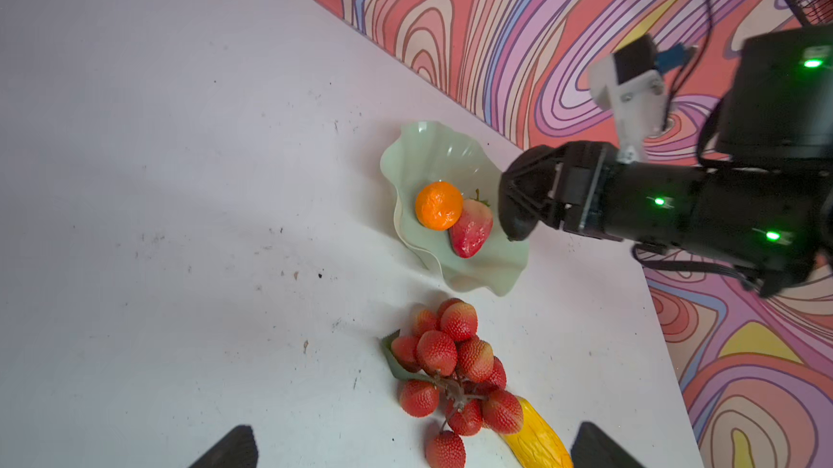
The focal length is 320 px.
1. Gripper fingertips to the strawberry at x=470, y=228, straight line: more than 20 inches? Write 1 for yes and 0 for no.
0
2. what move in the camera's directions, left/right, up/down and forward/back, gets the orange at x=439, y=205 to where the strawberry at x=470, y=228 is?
right 1.6 inches / down 1.0 inches / forward 0.8 inches
